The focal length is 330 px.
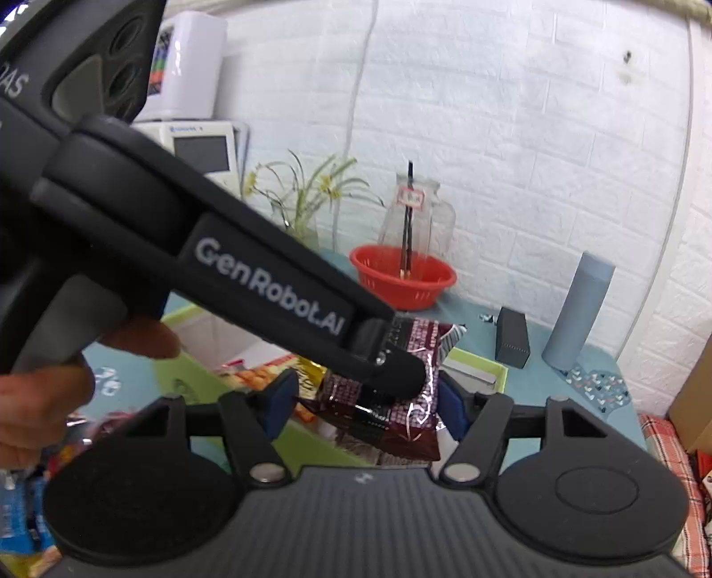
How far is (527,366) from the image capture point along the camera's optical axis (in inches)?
17.60

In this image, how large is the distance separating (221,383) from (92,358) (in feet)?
0.803

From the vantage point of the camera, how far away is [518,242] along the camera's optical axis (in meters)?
0.560

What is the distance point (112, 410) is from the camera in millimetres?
236

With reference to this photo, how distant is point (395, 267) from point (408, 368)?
1.599ft

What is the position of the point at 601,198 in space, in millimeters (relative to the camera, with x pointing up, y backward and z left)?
(173, -463, -414)

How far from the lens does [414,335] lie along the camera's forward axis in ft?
0.481

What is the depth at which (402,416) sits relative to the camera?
0.382 ft

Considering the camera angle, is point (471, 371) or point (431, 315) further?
point (431, 315)

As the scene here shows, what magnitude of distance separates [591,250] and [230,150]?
833 mm

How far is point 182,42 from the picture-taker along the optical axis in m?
0.490

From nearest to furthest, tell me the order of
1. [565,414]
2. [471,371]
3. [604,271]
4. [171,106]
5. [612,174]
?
[565,414] → [471,371] → [604,271] → [612,174] → [171,106]

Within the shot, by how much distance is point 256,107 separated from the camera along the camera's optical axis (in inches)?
27.58

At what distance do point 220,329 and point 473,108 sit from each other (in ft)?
1.798

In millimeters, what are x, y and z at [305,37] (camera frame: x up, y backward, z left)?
(600, -587, 145)

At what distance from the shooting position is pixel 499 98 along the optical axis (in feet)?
1.596

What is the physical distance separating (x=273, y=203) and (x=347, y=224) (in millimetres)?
173

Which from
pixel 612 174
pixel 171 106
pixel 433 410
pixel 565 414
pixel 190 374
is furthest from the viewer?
pixel 171 106

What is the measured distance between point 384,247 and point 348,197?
168mm

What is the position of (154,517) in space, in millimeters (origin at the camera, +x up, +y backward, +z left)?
(-36, -36, 35)

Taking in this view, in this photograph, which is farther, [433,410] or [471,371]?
[471,371]

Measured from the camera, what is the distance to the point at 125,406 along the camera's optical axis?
246mm

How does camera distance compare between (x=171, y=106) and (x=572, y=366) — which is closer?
(x=572, y=366)
